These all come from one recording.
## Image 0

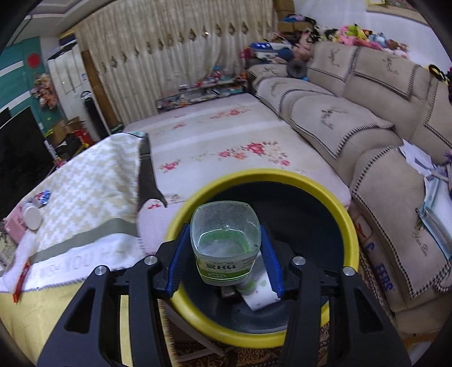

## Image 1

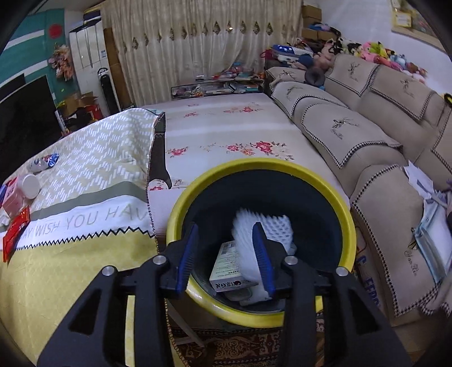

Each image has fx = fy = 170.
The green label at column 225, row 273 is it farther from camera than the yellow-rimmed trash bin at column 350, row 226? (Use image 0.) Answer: Nope.
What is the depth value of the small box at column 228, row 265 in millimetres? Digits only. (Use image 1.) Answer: 262
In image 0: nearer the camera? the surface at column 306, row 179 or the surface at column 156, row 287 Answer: surface at column 156, row 287
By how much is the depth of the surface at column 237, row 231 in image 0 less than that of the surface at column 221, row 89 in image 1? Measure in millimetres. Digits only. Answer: 1981
